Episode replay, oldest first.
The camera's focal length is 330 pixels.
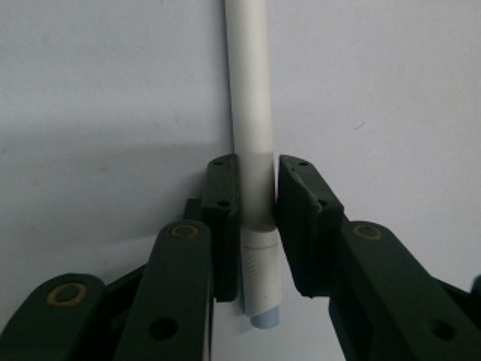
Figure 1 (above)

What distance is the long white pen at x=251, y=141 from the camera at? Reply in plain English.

The distance between the camera and the long white pen at x=251, y=141 comes out to 9.5 centimeters.

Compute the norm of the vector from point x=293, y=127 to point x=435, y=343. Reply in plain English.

The estimated distance from point x=435, y=343 to point x=293, y=127 is 8.4 centimeters.

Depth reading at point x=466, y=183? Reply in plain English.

Looking through the camera, point x=466, y=183 is about 17.7 centimeters away.

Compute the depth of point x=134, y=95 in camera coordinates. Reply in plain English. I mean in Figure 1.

The distance between the lens and point x=134, y=95 is 9.1 centimeters.

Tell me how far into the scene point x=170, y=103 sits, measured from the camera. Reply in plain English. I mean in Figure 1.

The image puts point x=170, y=103 at a depth of 9.6 centimeters.

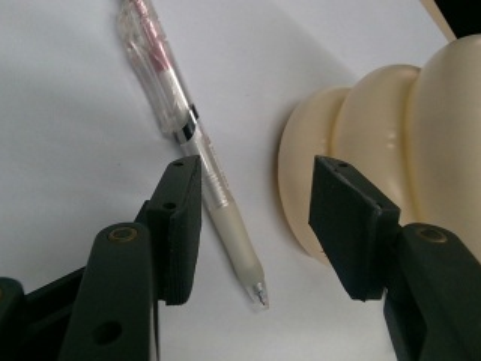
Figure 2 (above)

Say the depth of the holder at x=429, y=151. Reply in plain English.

Along the camera's viewing axis, the holder at x=429, y=151 is 11.1 centimeters out.

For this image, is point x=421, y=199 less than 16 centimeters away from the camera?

Yes.

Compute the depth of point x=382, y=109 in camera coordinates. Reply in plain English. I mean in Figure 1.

The camera is separated from point x=382, y=109 by 14.1 centimeters.

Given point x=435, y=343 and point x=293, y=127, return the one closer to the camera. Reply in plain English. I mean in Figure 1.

Of point x=435, y=343 and point x=293, y=127, the shallower in depth is point x=435, y=343.

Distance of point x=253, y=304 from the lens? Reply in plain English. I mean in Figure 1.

The camera is separated from point x=253, y=304 by 10.6 centimeters.

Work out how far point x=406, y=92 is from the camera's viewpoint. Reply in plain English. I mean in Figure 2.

The camera is separated from point x=406, y=92 by 12.7 centimeters.

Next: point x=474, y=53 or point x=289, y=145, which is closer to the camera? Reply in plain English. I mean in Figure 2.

Looking at point x=474, y=53 and point x=289, y=145, the camera sits closer to point x=474, y=53.

